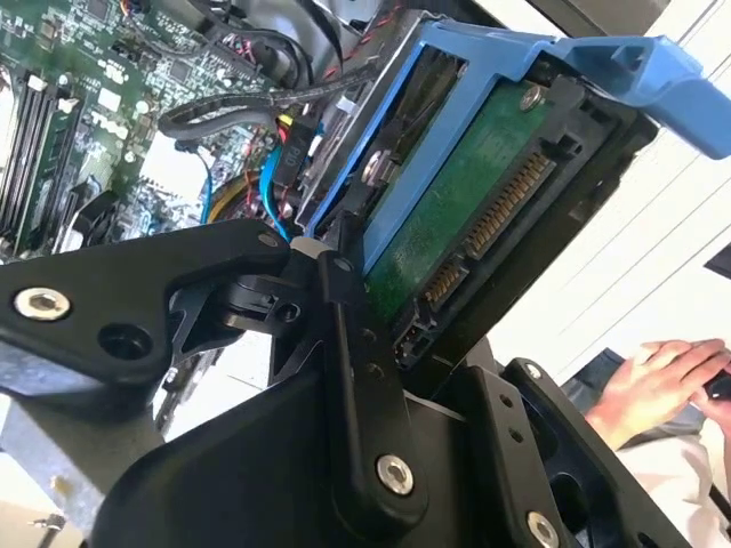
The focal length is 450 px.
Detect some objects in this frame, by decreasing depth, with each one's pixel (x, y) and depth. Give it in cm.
- green computer motherboard: [119, 87], 32.1 cm
- black cable: [296, 54], 31.2 cm
- black cable: [201, 107], 18.3 cm
- black cable: [189, 130], 17.1 cm

